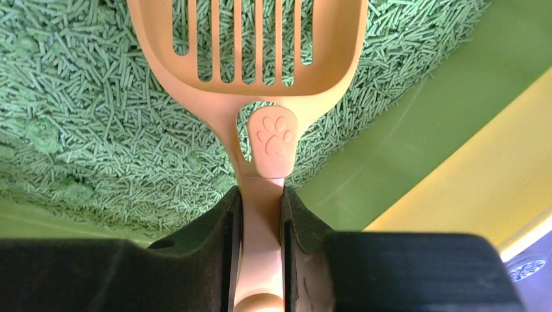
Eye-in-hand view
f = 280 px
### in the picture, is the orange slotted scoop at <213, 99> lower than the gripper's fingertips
no

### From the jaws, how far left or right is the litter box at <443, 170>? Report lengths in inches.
right 4.2in

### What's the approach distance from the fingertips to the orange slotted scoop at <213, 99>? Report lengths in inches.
0.5in

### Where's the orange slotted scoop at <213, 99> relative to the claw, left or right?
left

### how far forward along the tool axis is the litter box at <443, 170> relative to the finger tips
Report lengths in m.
0.018m

